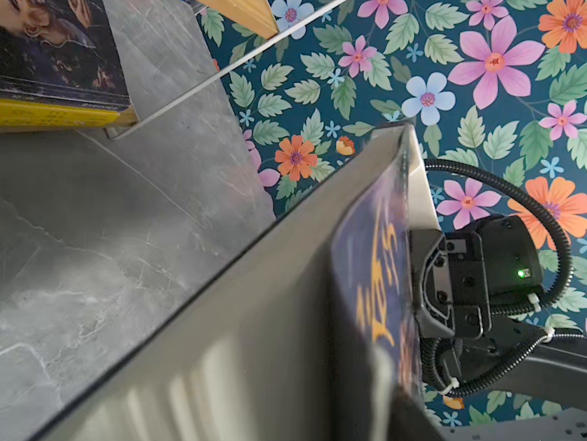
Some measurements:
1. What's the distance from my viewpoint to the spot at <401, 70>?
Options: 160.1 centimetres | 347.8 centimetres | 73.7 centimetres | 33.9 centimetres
73.7 centimetres
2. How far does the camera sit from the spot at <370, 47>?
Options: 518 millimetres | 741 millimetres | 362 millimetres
741 millimetres
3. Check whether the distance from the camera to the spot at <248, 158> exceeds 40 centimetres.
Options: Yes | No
Yes
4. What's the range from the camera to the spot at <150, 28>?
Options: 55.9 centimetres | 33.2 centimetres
55.9 centimetres
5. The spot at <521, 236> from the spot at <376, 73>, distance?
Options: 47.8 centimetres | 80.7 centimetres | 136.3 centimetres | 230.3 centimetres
47.8 centimetres
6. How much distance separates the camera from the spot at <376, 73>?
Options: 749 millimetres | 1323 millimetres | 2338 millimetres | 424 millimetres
749 millimetres
